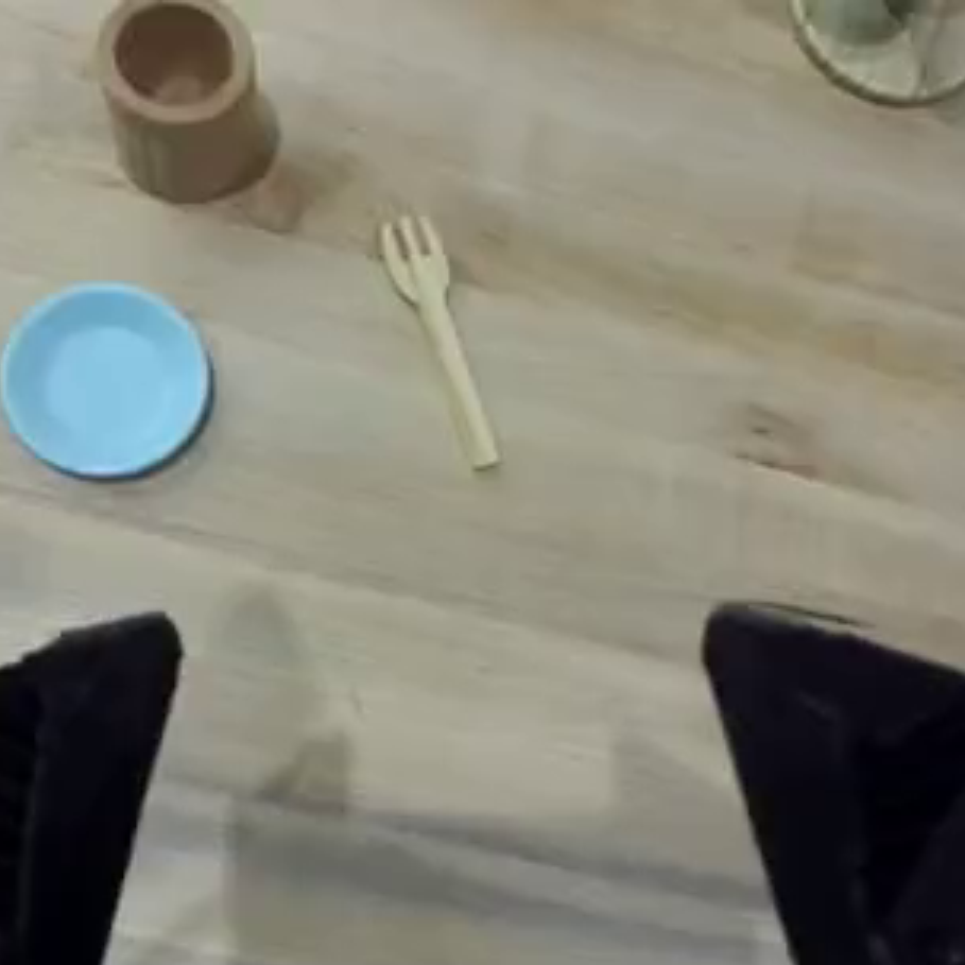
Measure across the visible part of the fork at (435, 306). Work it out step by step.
True size: about 11.1 cm
Opposite edges: (398, 218), (499, 459)
Size in the image = sqrt((499 - 398)^2 + (459 - 218)^2) = 261 px
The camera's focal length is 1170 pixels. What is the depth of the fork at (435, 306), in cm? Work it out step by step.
Distance from the camera = focal length * true size / size in the image = 1170 * 11.1 / 261 = 49.8 cm
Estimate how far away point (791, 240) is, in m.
0.516
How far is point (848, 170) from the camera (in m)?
0.528
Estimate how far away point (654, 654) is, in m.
0.467
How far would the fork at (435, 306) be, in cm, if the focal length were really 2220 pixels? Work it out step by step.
Distance from the camera = focal length * true size / size in the image = 2220 * 11.1 / 261 = 94.4 cm
